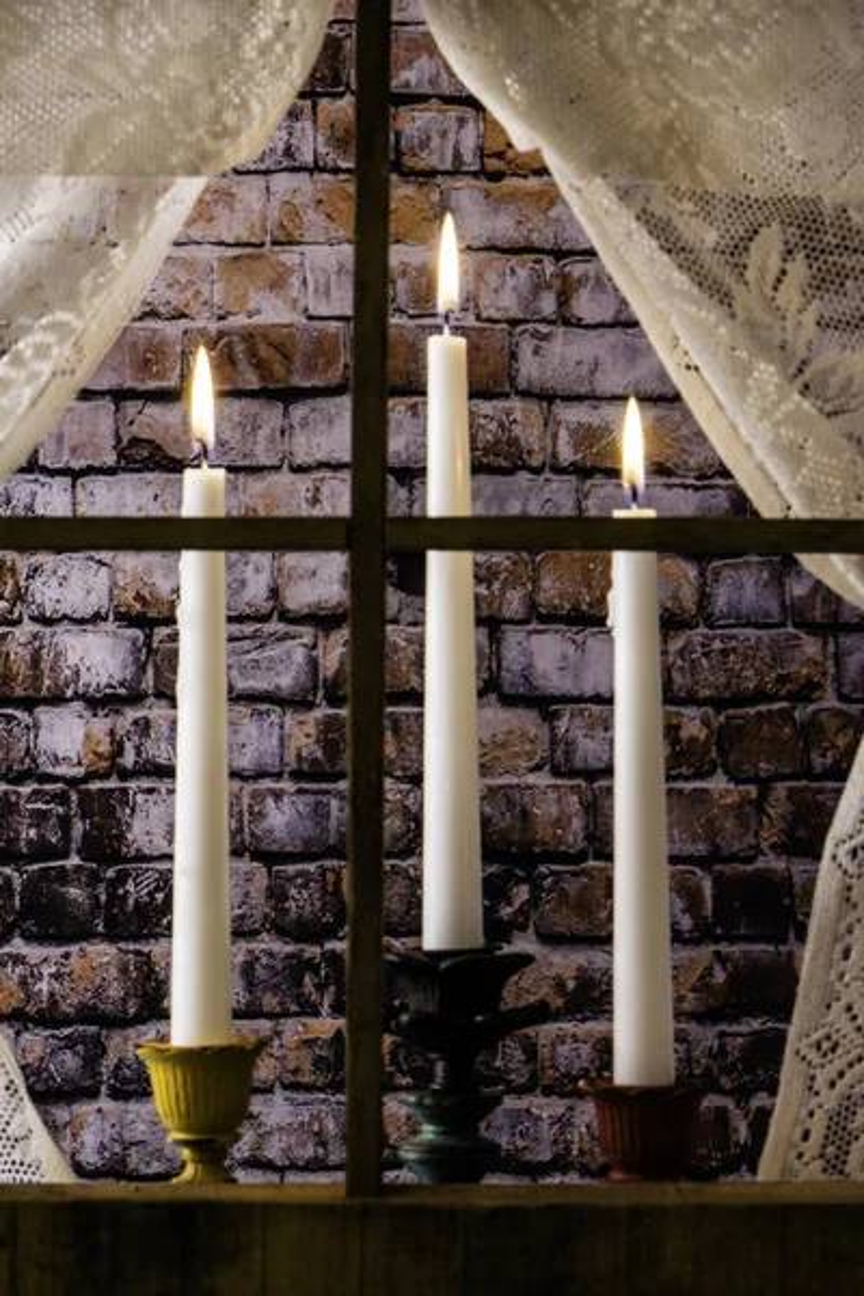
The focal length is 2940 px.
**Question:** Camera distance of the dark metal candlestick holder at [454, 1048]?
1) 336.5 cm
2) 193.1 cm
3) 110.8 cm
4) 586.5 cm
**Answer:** 3) 110.8 cm

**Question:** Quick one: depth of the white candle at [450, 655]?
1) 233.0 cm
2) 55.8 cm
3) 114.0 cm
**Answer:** 3) 114.0 cm

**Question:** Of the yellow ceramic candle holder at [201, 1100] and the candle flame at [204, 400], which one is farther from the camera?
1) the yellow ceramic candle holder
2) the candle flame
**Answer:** 2) the candle flame

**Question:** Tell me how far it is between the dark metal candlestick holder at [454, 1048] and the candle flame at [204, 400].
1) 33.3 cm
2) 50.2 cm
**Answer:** 1) 33.3 cm

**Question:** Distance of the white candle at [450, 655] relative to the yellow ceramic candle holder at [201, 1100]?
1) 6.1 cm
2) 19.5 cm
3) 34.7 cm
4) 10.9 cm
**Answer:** 2) 19.5 cm

